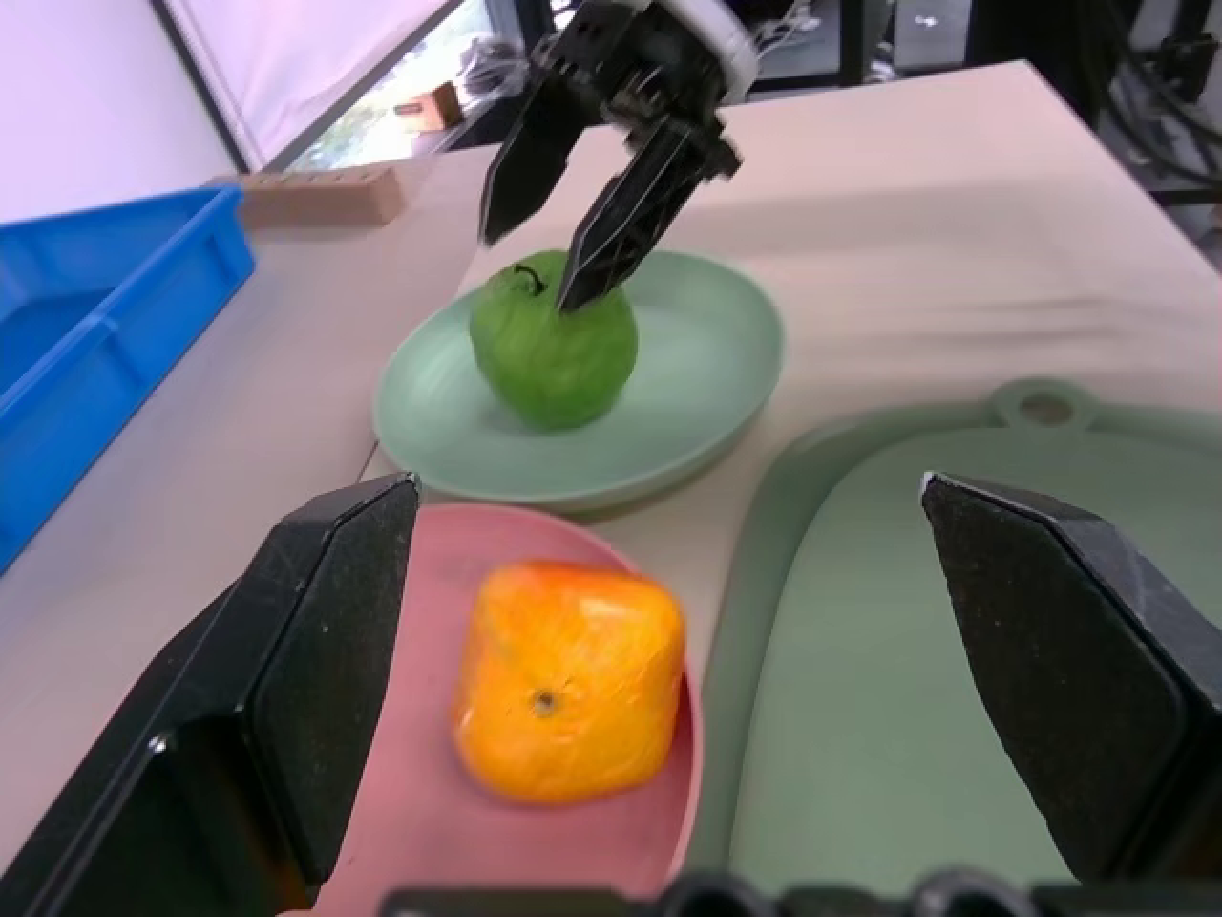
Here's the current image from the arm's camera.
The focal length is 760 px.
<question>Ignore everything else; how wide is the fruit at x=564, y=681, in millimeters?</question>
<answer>~60 mm.</answer>
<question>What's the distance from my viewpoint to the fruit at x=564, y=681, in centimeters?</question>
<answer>~18.8 cm.</answer>
